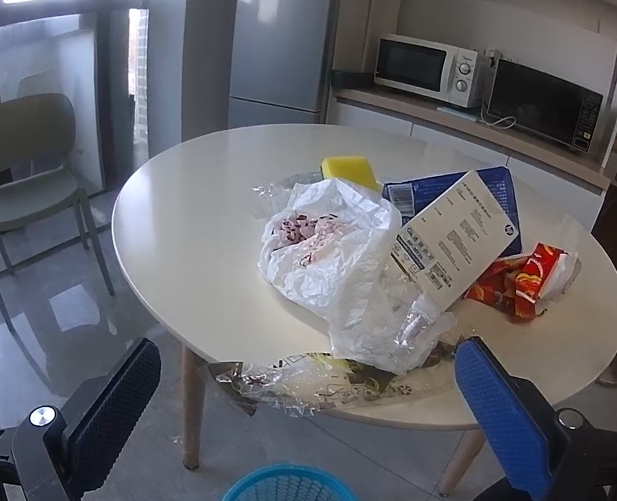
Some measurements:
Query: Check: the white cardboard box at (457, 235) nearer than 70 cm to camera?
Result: yes
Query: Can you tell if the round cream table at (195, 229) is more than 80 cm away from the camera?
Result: no
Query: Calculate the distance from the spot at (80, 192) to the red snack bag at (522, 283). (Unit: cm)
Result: 120.8 cm
